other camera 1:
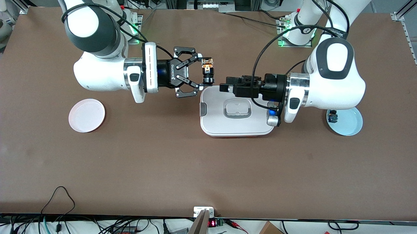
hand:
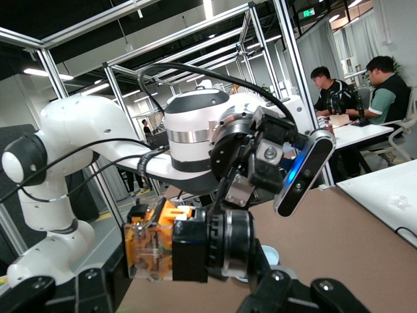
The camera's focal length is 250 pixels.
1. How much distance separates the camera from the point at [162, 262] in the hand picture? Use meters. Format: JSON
{"value_m": 0.129}
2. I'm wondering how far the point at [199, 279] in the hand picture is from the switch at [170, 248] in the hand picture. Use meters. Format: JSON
{"value_m": 0.023}
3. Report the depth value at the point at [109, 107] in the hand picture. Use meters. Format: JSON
{"value_m": 0.469}
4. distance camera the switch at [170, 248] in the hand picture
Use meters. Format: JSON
{"value_m": 0.127}
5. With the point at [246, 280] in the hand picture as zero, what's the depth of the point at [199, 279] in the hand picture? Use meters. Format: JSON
{"value_m": -0.728}
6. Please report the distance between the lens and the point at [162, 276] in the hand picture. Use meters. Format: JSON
{"value_m": 0.131}
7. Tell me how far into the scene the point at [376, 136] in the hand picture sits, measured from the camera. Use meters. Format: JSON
{"value_m": 1.987}
